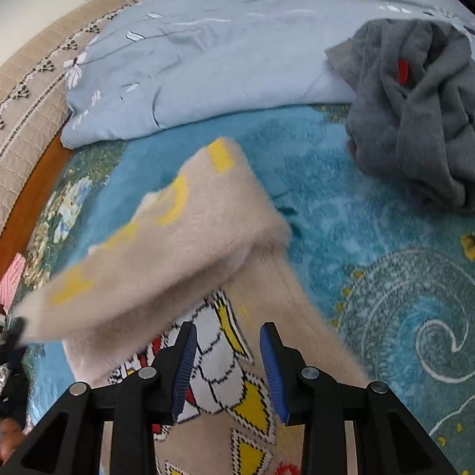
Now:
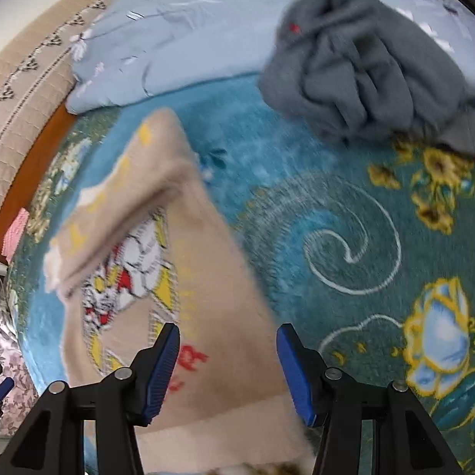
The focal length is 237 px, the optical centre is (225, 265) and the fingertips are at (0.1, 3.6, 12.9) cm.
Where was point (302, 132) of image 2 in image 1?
[389, 192]
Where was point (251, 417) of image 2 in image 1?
out of view
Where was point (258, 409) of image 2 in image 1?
out of view
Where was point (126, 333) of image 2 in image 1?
[192, 449]
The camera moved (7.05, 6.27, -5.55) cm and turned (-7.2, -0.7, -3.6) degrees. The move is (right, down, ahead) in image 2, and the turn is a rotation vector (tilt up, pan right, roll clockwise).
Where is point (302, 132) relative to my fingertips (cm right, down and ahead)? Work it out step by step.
Match in image 1: (389, 192)
Lens distortion: too large to triangulate
Estimated depth ≈ 21.1 cm
Right of the camera ≈ 8.1 cm
Down from the camera ≈ -14.1 cm
Offset = (right, down, depth) - fingertips = (8.1, -14.1, 21.1) - (0.1, 3.6, 12.9) = (8.0, -17.7, 8.2) cm
Would the fingertips close on that exact spot? no
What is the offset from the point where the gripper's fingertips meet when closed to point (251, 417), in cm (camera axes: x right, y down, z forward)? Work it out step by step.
Match in image 1: out of view, so can't triangulate
Estimated depth ≈ 14.6 cm
Right of the camera ≈ 1.9 cm
Down from the camera ≈ 11.0 cm
Offset = (right, down, depth) - fingertips = (1.9, 11.0, 14.6) - (0.1, 3.6, 12.9) = (1.8, 7.4, 1.7) cm
Would the fingertips close on that exact spot? no
